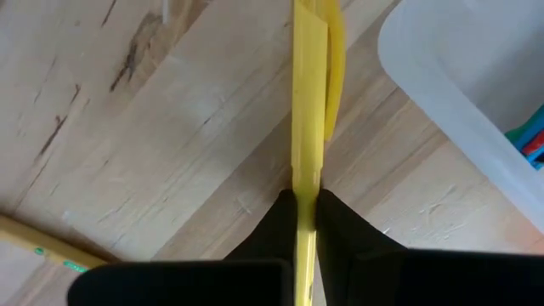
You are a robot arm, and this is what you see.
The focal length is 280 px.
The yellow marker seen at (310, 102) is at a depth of 85 millimeters.
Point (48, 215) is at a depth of 95 millimeters.
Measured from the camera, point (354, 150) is 94 millimeters away.
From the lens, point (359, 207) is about 100 millimeters away.
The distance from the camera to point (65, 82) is 83 millimeters.
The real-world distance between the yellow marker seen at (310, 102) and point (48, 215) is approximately 99 millimeters.
